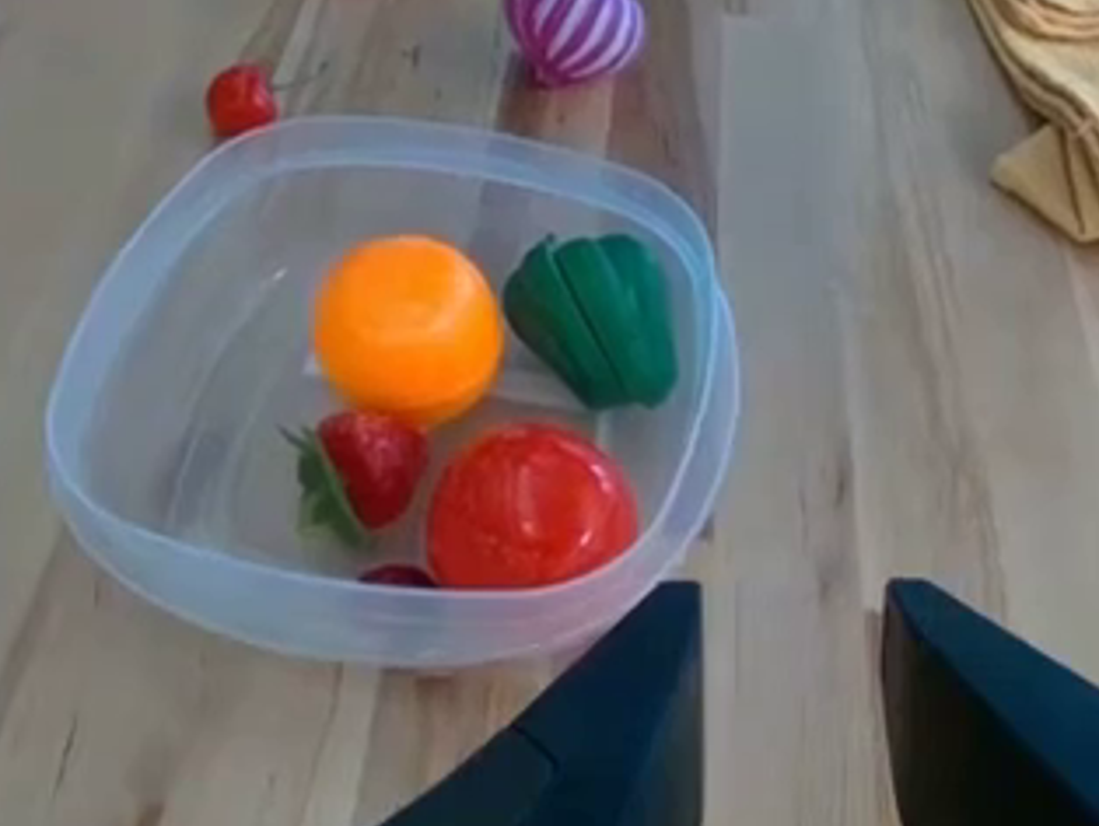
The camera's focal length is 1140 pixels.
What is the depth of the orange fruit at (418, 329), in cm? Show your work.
Physical size ~ 5.1 cm
Edges: (316, 301), (498, 351)
Apparent size = sqrt((498 - 316)**2 + (351 - 301)**2) = 189 px
Distance = focal length * physical size / apparent size = 1140 * 5.1 / 189 = 30.8 cm
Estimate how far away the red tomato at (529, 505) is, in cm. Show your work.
Physical size ~ 5.1 cm
Edges: (432, 505), (635, 505)
Apparent size = 635 - 432 = 203 px
Distance = focal length * physical size / apparent size = 1140 * 5.1 / 203 = 28.6 cm
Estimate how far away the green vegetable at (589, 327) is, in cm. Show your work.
Physical size ~ 5.0 cm
Edges: (584, 240), (594, 408)
Apparent size = sqrt((594 - 584)**2 + (408 - 240)**2) = 168 px
Distance = focal length * physical size / apparent size = 1140 * 5.0 / 168 = 33.9 cm
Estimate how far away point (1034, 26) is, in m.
0.507
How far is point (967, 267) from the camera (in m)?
0.421
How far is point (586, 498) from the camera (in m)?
0.289
